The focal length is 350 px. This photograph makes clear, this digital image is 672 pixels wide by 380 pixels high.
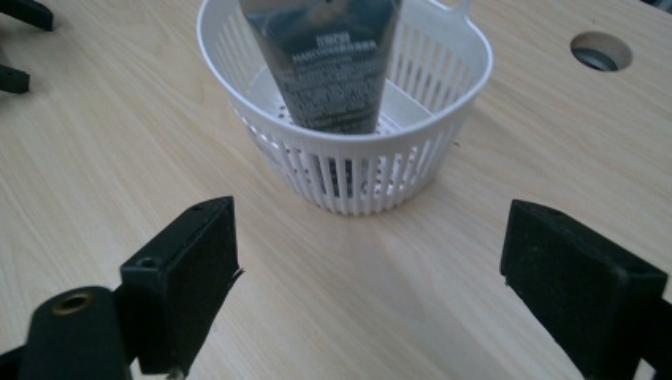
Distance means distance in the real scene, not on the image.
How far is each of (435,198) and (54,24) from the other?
1.351ft

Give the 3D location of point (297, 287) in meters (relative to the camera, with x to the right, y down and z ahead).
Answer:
(-0.024, 0.062, 0.218)

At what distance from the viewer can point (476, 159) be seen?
0.255 metres

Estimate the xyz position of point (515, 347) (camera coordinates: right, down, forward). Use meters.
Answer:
(0.104, 0.091, 0.197)

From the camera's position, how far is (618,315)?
0.064m

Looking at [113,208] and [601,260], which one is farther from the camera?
[113,208]

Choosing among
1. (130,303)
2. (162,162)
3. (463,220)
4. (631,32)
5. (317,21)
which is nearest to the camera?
(130,303)

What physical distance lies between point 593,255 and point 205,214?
0.087 meters

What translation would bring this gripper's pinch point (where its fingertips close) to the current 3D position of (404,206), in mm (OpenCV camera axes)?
(39, 5, 128)

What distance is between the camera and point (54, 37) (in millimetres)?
341

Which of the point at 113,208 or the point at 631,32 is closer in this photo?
the point at 113,208

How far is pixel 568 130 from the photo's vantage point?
0.263 m

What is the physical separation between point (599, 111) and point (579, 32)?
92 mm

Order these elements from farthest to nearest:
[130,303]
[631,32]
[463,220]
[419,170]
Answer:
[631,32]
[463,220]
[419,170]
[130,303]

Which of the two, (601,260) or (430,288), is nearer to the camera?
(601,260)

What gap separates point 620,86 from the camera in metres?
0.280

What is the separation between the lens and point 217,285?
0.286ft

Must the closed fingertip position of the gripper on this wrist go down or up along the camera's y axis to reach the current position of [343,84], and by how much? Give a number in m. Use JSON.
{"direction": "up", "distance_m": 0.052}

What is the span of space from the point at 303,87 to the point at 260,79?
12.8 cm

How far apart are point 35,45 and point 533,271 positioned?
0.456 metres

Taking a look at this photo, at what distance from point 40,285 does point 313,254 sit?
18.2 centimetres

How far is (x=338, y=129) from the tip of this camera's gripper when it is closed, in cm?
7.2

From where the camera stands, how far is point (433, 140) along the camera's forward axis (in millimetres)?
168

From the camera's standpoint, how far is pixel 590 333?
0.229ft

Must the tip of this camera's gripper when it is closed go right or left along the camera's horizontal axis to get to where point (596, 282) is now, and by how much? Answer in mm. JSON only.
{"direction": "right", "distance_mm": 43}

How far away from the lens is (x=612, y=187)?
0.240 meters

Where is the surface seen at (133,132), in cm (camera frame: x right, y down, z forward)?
(-16.6, -4.7, 28.1)
